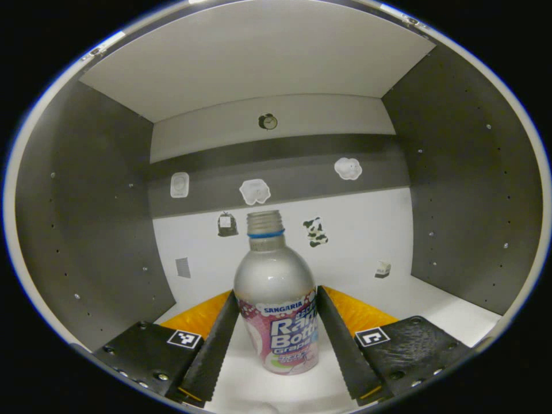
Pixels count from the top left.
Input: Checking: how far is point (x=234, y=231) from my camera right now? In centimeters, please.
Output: Approximately 27.7 centimetres.
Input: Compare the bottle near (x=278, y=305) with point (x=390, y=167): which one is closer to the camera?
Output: The bottle near (x=278, y=305).
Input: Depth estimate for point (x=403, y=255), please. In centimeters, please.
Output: Approximately 28.0 centimetres.
